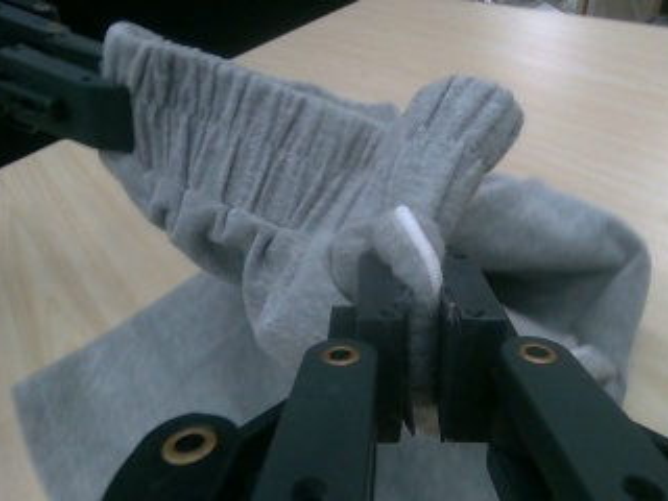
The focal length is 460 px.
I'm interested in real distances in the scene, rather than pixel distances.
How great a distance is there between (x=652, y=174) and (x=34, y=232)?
43.9cm

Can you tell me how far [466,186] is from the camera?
115 millimetres

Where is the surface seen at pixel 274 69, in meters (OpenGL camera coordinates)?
(-0.061, 0.189, -0.479)

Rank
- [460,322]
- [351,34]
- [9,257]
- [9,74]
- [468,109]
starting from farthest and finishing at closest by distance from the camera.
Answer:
[351,34], [9,257], [9,74], [468,109], [460,322]

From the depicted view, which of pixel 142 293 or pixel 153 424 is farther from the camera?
pixel 142 293

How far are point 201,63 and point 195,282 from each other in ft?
0.535

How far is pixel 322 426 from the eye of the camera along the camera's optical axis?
0.054 meters

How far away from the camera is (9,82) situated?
0.142 meters

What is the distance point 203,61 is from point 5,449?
0.711ft

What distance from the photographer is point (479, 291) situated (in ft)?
0.268

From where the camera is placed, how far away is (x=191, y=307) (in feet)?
0.896

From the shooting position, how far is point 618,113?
30.8 centimetres

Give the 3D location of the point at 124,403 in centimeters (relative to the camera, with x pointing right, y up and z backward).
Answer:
(-10.6, -7.8, -23.8)

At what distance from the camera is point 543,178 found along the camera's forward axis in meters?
0.281

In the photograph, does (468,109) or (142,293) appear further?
(142,293)

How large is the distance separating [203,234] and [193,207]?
1.0 cm

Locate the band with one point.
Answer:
(241, 147)

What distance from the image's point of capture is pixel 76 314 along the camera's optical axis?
292mm

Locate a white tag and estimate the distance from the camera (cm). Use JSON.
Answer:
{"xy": [416, 236], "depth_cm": 9.4}
